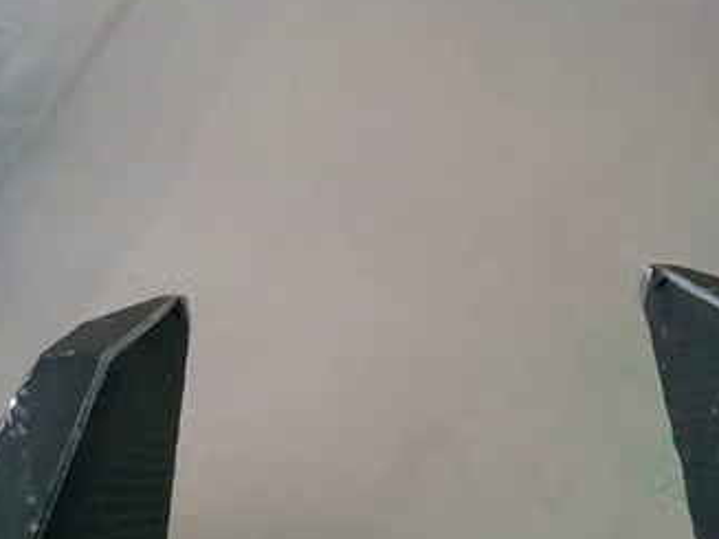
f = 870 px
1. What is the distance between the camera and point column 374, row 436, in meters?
0.186 m.
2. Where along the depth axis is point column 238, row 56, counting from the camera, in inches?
9.2 in.
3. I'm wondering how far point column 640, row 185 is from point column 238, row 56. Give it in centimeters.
11.0 cm.
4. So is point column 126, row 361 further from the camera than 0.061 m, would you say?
Yes.
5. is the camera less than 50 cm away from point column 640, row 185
Yes.
